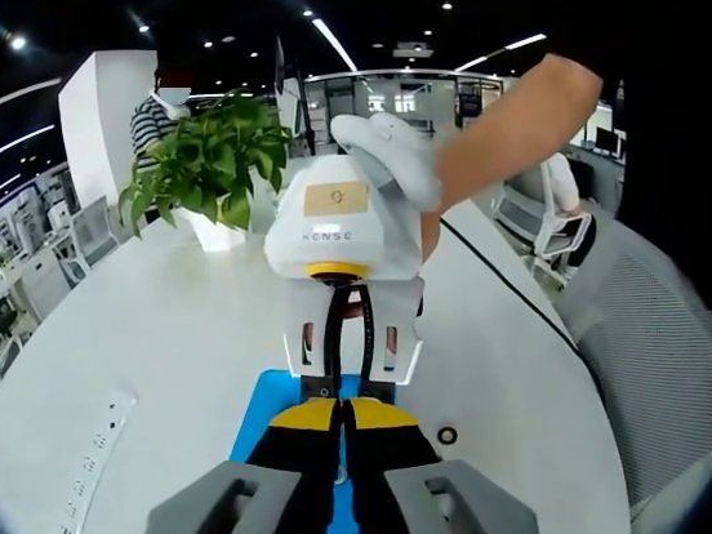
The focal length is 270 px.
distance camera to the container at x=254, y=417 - 7.7 in
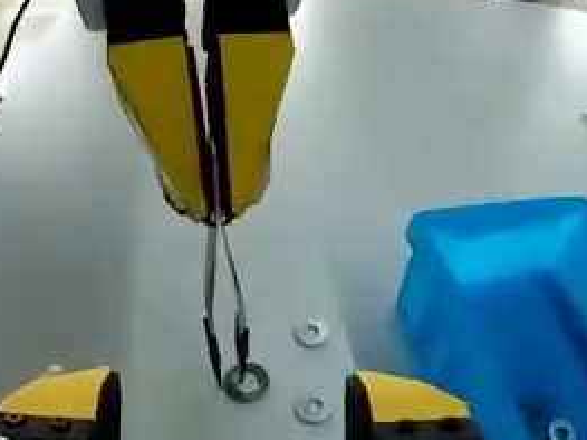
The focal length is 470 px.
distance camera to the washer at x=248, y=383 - 7.6 in
